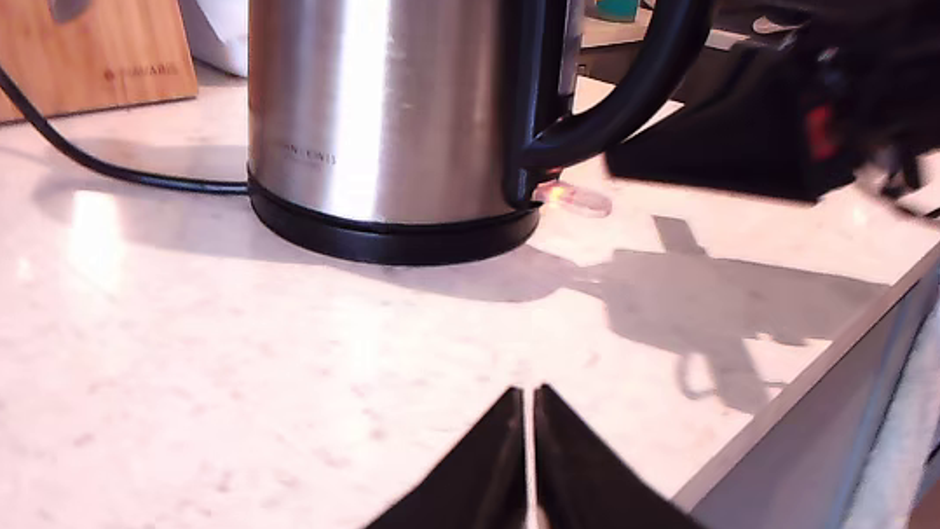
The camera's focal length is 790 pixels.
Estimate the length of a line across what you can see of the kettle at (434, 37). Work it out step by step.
Real size ≈ 19.4 cm
Edge pixels: (250, 37), (705, 37)
Apparent size = 705 - 250 = 455 px
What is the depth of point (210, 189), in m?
0.406
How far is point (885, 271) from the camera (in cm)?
41.7
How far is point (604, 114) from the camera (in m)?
0.336
